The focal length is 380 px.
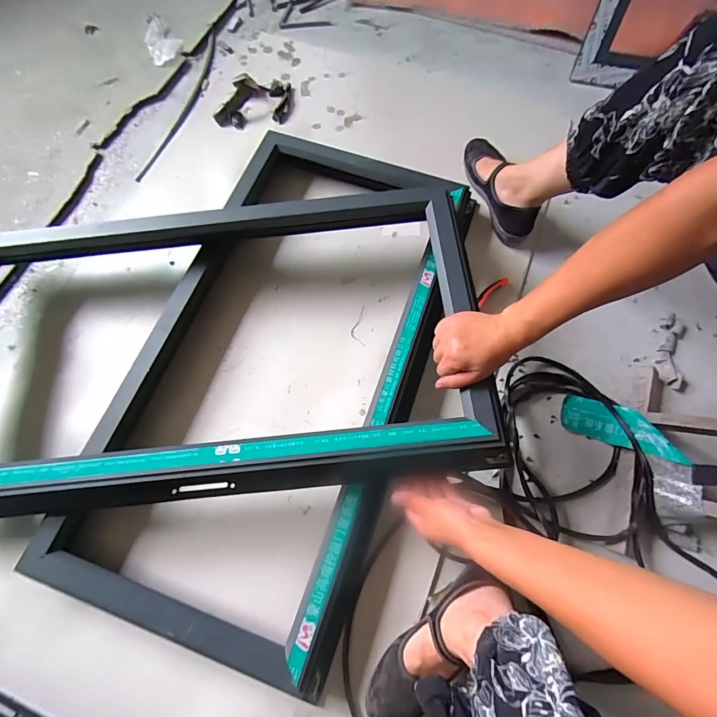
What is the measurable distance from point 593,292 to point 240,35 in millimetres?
1132

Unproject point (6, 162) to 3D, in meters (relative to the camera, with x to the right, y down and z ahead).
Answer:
(-0.777, -0.433, 0.832)

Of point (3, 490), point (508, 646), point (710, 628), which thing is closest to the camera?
point (710, 628)

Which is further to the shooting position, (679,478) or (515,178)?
(515,178)

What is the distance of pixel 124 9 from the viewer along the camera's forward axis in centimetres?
107.1

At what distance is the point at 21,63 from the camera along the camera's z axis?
93.7 cm

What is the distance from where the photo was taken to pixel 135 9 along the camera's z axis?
1.09 meters

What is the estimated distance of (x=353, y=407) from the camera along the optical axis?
0.66 m

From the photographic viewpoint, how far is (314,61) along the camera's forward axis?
94.5cm

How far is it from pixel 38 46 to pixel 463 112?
1.08m

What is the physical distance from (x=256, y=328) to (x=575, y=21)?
4.341 ft

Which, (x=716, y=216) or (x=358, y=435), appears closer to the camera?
(x=716, y=216)

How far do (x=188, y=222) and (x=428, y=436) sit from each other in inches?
20.05

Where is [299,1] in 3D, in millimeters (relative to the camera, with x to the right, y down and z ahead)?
(-160, -962, 1016)

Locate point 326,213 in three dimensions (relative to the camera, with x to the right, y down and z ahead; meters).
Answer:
(-0.053, -0.240, 0.626)

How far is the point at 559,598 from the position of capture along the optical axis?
0.33 meters

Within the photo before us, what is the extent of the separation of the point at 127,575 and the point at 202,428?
0.23 meters

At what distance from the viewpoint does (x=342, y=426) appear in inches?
25.37

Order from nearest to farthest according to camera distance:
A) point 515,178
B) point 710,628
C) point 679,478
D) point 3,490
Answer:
point 710,628, point 3,490, point 679,478, point 515,178

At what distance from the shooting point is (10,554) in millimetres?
578

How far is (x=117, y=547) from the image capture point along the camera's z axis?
1.872 feet

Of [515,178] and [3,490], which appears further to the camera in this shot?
[515,178]

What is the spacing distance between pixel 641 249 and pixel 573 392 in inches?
15.18
